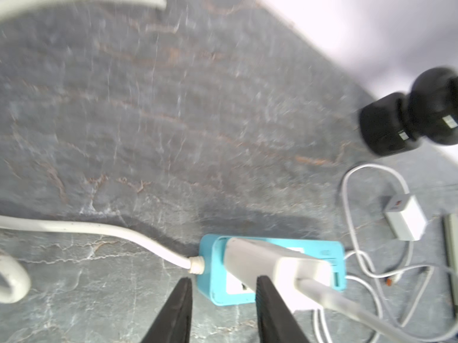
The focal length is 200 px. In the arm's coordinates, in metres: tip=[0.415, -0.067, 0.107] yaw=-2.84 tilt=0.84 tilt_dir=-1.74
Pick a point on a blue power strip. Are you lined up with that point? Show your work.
Blue power strip: at (212, 282)
Going straight down, the gripper lands at: (220, 288)
Error right in the image: about 0.026 m (measured parallel to the ground, though from here the point appears left of the landing spot)
Error up in the image: about -0.011 m (measured parallel to the ground, though from here the point appears above the landing spot)
Image right, in the arm's axes = (cos(yaw), sin(yaw)) = (cos(-2.84), sin(-2.84)) = (-0.955, -0.297)
Image up, in the arm's axes = (-sin(yaw), cos(yaw)) = (0.297, -0.955)
Move = error right * image right + error up * image up = 0.026 * (-0.955, -0.297) + (-0.011) * (0.297, -0.955) = (-0.028, 0.003) m
Target = tip + move = (0.415, -0.067) + (-0.028, 0.003) = (0.387, -0.064) m
Distance to move = sqrt((-0.028)^2 + 0.003^2) = 0.028 m
Lined up (within 0.02 m)? 0.028 >= 0.02, so no
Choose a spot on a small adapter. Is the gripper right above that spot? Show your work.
Small adapter: at (402, 211)
Going straight down, the gripper lands at: (220, 288)
Error right in the image: about 0.335 m
Error up in the image: about 0.051 m
Image right, in the arm's axes = (cos(yaw), sin(yaw)) = (cos(-2.84), sin(-2.84)) = (-0.955, -0.297)
Image up, in the arm's axes = (-sin(yaw), cos(yaw)) = (0.297, -0.955)
Move = error right * image right + error up * image up = 0.335 * (-0.955, -0.297) + 0.051 * (0.297, -0.955) = (-0.305, -0.148) m
Target = tip + move = (0.415, -0.067) + (-0.305, -0.148) = (0.110, -0.215) m
Distance to move = sqrt((-0.305)^2 + (-0.148)^2) = 0.339 m
Lined up (within 0.02 m)? 0.339 >= 0.02, so no
